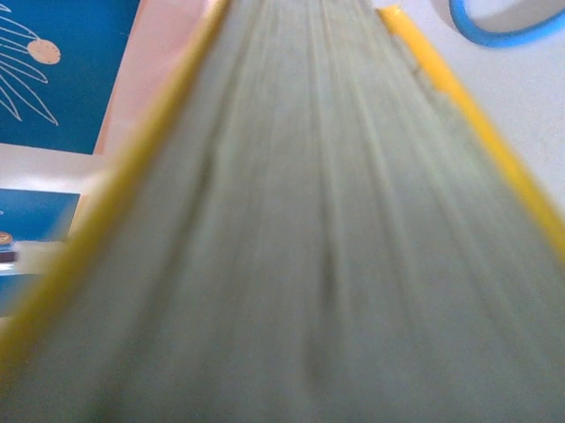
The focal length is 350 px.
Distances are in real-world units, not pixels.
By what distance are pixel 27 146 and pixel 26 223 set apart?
244 millimetres

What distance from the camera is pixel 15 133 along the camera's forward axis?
531mm

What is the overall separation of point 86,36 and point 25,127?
0.634 feet

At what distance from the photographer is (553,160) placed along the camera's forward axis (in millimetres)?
194

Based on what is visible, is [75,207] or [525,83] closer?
[525,83]

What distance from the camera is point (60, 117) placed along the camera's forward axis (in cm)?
53.2

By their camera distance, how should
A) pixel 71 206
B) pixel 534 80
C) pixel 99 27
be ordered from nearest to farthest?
pixel 534 80, pixel 99 27, pixel 71 206

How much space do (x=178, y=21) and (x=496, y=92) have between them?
1.326 ft

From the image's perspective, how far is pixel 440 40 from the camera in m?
0.25

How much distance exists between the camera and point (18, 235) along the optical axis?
0.75 metres

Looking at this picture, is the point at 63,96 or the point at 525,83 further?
the point at 63,96

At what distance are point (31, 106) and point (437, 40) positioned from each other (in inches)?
21.25

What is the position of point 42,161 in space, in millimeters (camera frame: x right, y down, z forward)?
(-413, -87, 596)

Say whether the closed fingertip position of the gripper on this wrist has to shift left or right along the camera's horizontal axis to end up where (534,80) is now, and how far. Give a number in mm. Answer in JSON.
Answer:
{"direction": "right", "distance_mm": 148}

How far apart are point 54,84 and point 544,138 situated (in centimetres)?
56.7

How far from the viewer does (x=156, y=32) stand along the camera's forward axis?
1.511 ft

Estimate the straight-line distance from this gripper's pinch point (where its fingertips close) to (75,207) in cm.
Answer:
77.3

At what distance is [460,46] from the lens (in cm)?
23.8

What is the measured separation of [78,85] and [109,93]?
0.137 ft

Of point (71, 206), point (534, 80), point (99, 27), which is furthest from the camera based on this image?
point (71, 206)

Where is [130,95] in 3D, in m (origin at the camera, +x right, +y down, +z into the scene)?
(-0.233, -0.180, 0.534)

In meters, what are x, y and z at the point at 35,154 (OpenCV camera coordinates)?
(-0.413, -0.096, 0.578)

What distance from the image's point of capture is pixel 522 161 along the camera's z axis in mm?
205

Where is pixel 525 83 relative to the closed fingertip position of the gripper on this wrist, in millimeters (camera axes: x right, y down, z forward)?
(146, -111, 112)

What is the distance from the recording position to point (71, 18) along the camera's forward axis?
1.368ft

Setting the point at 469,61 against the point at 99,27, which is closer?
the point at 469,61
